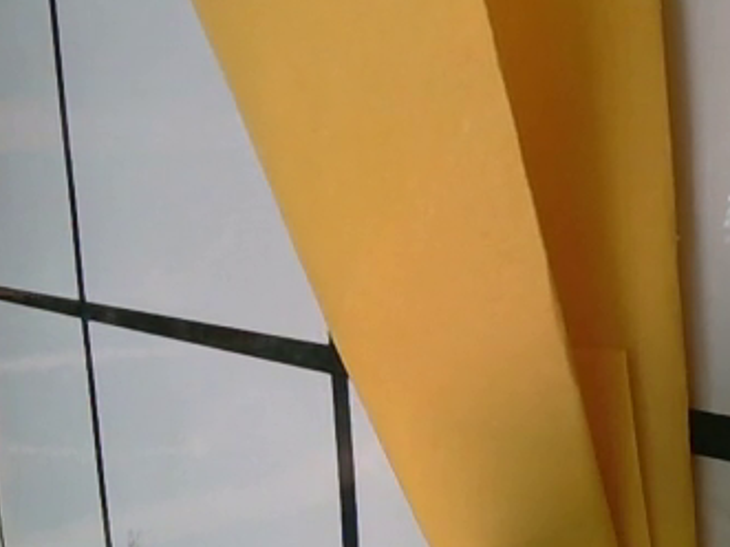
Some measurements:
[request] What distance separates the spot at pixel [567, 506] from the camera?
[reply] The spot at pixel [567, 506] sits about 0.079 metres away.
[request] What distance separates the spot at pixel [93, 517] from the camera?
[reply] The spot at pixel [93, 517] sits about 0.211 metres away.
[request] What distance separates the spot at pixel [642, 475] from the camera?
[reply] The spot at pixel [642, 475] sits about 0.073 metres away.
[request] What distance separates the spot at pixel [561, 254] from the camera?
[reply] The spot at pixel [561, 254] sits about 0.075 metres away.
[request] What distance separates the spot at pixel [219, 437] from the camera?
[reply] The spot at pixel [219, 437] sits about 0.151 metres away.
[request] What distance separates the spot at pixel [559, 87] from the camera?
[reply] The spot at pixel [559, 87] sits about 0.073 metres away.
